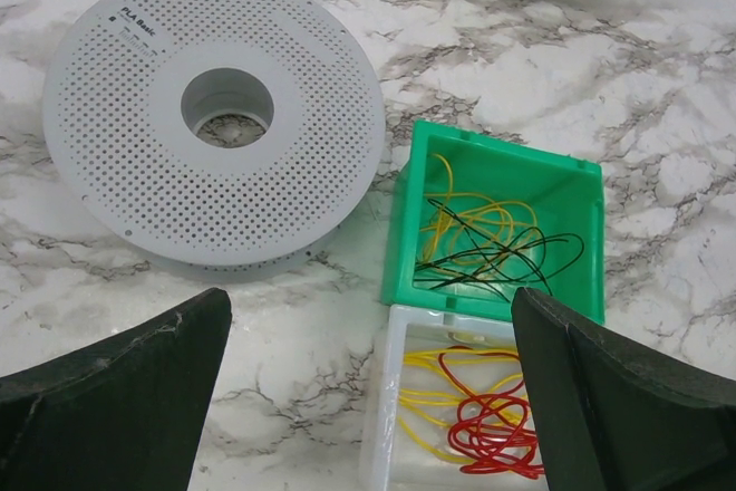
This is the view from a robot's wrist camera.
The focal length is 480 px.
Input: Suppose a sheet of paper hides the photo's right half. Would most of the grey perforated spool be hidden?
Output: no
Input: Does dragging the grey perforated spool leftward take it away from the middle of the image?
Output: yes
